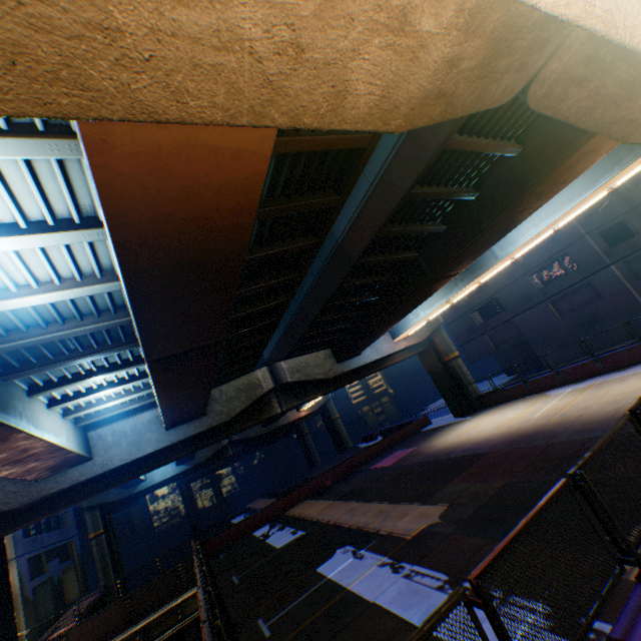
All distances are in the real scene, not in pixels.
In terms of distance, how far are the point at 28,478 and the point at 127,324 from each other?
38.7 ft

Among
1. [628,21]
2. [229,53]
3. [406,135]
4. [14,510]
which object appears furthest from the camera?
[14,510]

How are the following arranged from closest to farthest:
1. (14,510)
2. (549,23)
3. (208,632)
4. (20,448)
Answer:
(549,23), (208,632), (20,448), (14,510)

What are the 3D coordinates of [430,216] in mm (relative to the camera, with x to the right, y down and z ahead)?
(4173, -3944, 12195)

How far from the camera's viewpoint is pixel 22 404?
9.28 m

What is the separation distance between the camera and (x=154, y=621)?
1574 centimetres

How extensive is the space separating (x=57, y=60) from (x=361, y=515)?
16826 millimetres

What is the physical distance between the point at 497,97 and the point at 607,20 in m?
2.45

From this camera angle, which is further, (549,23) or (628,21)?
(549,23)

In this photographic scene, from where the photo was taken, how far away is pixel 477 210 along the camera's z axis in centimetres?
1139

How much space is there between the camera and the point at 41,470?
43.9 feet

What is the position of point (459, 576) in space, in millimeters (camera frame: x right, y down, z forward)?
(3138, 5789, 7250)

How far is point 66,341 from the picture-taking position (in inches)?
349

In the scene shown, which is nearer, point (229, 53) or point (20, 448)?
point (229, 53)

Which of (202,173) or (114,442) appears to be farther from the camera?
(114,442)

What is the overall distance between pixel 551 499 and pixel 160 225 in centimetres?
644

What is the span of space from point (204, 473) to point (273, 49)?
89.9 metres

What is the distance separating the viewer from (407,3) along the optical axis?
254 centimetres

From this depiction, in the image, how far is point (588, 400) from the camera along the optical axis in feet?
49.2

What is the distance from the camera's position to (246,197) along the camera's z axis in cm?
481

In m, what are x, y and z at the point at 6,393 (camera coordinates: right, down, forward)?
(-8.31, 1.92, 8.48)

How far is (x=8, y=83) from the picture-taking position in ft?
6.37

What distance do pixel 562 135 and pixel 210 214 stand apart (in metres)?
9.91
